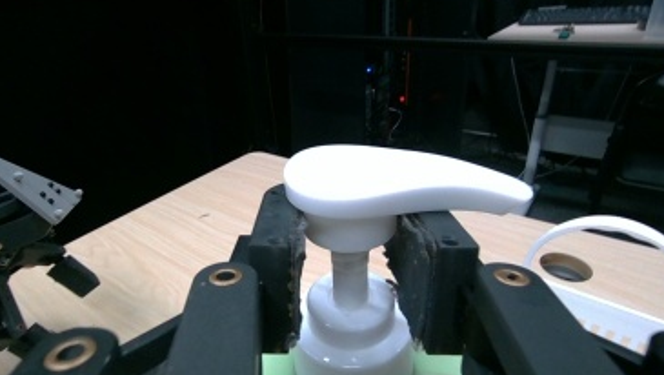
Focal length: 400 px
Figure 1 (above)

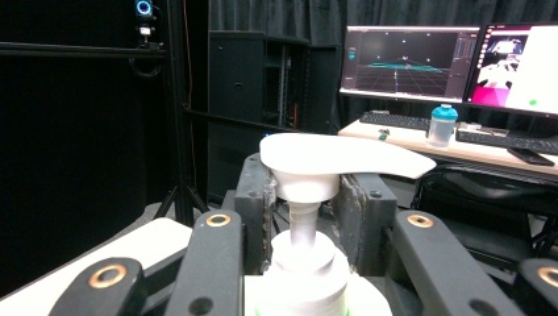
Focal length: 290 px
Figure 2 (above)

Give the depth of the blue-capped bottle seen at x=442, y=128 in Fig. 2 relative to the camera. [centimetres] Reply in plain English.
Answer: Its depth is about 109.2 cm.
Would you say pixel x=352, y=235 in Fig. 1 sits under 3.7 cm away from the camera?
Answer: No.
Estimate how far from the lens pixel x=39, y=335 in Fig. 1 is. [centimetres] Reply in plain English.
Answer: Around 27.2 cm.
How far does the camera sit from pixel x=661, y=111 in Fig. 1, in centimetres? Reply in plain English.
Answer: Estimated at 106.3 cm.
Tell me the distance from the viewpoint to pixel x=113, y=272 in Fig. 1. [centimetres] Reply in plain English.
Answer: It's about 46.1 cm away.
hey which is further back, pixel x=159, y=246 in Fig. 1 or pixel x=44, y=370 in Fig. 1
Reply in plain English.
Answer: Pixel x=159, y=246 in Fig. 1 is more distant.
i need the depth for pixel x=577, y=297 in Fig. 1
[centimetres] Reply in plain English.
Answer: Somewhere near 26.4 cm.
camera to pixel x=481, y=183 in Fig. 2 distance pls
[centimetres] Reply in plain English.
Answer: The camera is 105.2 cm from pixel x=481, y=183 in Fig. 2.
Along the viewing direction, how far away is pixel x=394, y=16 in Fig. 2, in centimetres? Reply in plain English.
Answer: It's 183.4 cm away.
